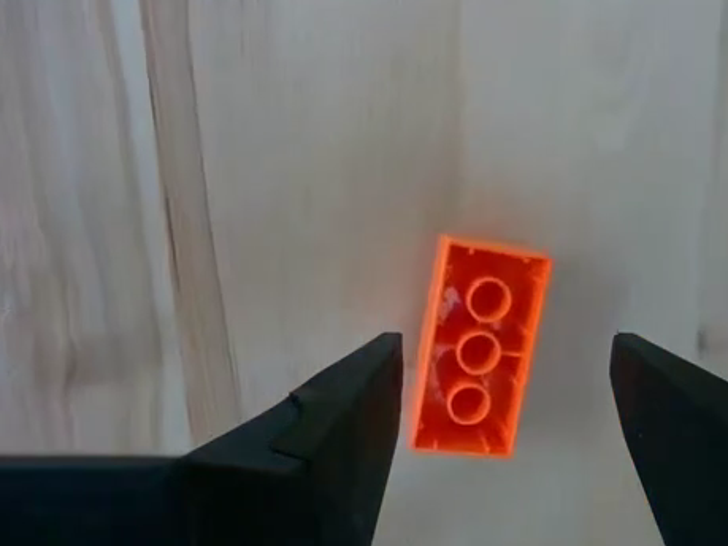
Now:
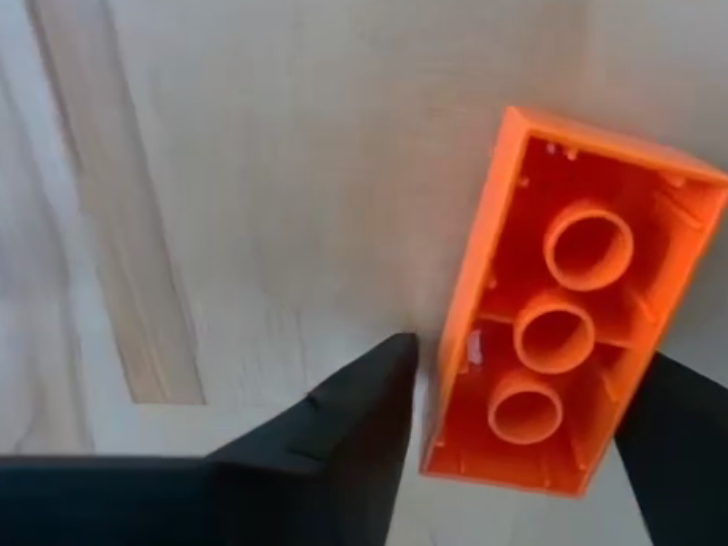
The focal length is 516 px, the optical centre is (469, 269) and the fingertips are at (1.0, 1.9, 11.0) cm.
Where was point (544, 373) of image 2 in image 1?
[475, 375]
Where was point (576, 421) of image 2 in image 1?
[496, 407]
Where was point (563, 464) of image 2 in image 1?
[494, 436]
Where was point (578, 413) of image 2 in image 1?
[496, 402]
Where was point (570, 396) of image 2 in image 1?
[492, 389]
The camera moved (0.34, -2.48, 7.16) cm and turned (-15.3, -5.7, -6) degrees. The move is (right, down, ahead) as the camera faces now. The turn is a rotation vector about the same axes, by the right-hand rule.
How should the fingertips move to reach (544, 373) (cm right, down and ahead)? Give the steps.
Match in image 1: (475, 375)
Lens distortion: small
Corrected for the turn = (475, 375) rotated by (15.3, 5.7, 6) degrees = (522, 239)
Disparity in y = 239 − 373 = -134 px
Pixels from centre = 239 − 269 = -30 px
Depth = (focal length × move down − pixels from centre × move ahead) / disparity = (516 × (-2.48) − (-30) × 7.16) / (-134) = (-1279.68 − (-214.8)) / (-134) = -1064.88 / (-134) = 7.9 cm
Right of the camera = (x − centre x) × depth / focal length = (544 − 469) × 7.9 / 516 = 1.1 cm
Down from the camera = (y − centre y) × depth / focal length = (373 − 269) × 7.9 / 516 = 1.6 cm
From the fingertips = (right, down, depth) − fingertips = (1.1, 1.6, 7.9) − (1.0, 1.9, 11.0) = (0.1, -0.3, -3.1) cm
Between the fingers? maybe
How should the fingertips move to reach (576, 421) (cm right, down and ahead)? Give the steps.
Match in image 1: (496, 407)
Lens distortion: small
Corrected for the turn = (496, 407) rotated by (15.3, 5.7, 6) degrees = (539, 271)
Disparity in y = 271 − 421 = -150 px
Pixels from centre = 271 − 269 = 2 px
Depth = (focal length × move down − pixels from centre × move ahead) / disparity = (516 × (-2.48) − 2 × 7.16) / (-150) = (-1279.68 − 14.32) / (-150) = -1294 / (-150) = 8.6 cm
Right of the camera = (x − centre x) × depth / focal length = (576 − 469) × 8.6 / 516 = 1.8 cm
Down from the camera = (y − centre y) × depth / focal length = (421 − 269) × 8.6 / 516 = 2.5 cm
From the fingertips = (right, down, depth) − fingertips = (1.8, 2.5, 8.6) − (1.0, 1.9, 11.0) = (0.8, 0.6, -2.4) cm
Between the fingers? yes
